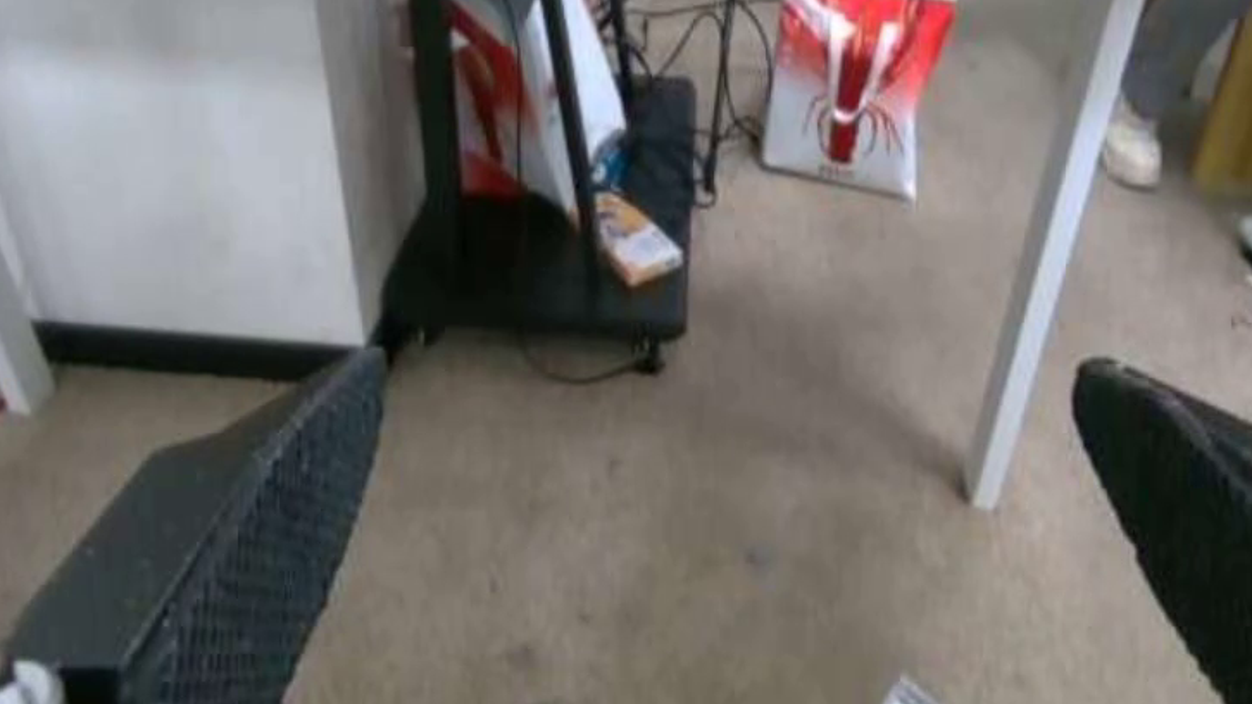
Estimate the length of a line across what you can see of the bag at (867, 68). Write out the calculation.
Physical size ≈ 25.9 cm
Edges: (777, 49), (924, 80)
Size in pixels = sqrt((924 - 777)^2 + (80 - 49)^2) = 150 px
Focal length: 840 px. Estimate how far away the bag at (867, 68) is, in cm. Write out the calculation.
Distance from the camera = focal length * physical size / size in pixels = 840 * 25.9 / 150 = 145.0 cm
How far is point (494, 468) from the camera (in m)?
1.043
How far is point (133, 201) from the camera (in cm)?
102.8
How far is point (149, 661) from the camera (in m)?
0.067
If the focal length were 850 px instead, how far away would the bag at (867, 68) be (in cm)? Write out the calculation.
Distance from the camera = focal length * physical size / size in pixels = 850 * 25.9 / 150 = 146.8 cm
